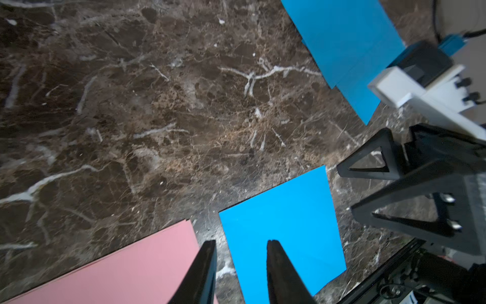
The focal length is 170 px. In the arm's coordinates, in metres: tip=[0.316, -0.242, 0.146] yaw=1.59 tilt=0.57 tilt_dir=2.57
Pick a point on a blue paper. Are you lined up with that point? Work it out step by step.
Blue paper: at (289, 214)
Going straight down, the gripper lands at: (205, 193)
Error right in the image ≈ 0.128 m
Error up in the image ≈ -0.041 m
Image right, in the arm's axes = (cos(yaw), sin(yaw)) = (cos(1.59), sin(1.59)) = (-0.019, 1.000)
Image up, in the arm's axes = (-sin(yaw), cos(yaw)) = (-1.000, -0.019)
Move = error right × image right + error up × image up = 0.128 × (-0.019, 1.000) + (-0.041) × (-1.000, -0.019) = (0.039, 0.129) m
Goal = tip + move = (0.316, -0.242) + (0.039, 0.129) = (0.355, -0.113) m
Distance to move = √(0.039² + 0.129²) = 0.135 m
Lined up (within 0.02 m)? 0.135 ≥ 0.02, so no
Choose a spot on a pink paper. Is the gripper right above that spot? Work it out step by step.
Pink paper: at (139, 274)
Going straight down, the gripper lands at: (205, 193)
Error right in the image ≈ -0.078 m
Error up in the image ≈ -0.085 m
Image right, in the arm's axes = (cos(yaw), sin(yaw)) = (cos(1.59), sin(1.59)) = (-0.019, 1.000)
Image up, in the arm's axes = (-sin(yaw), cos(yaw)) = (-1.000, -0.019)
Move = error right × image right + error up × image up = -0.078 × (-0.019, 1.000) + (-0.085) × (-1.000, -0.019) = (0.086, -0.076) m
Goal = tip + move = (0.316, -0.242) + (0.086, -0.076) = (0.402, -0.318) m
Distance to move = √(0.086² + (-0.076)²) = 0.115 m
Lined up (within 0.02 m)? 0.115 ≥ 0.02, so no
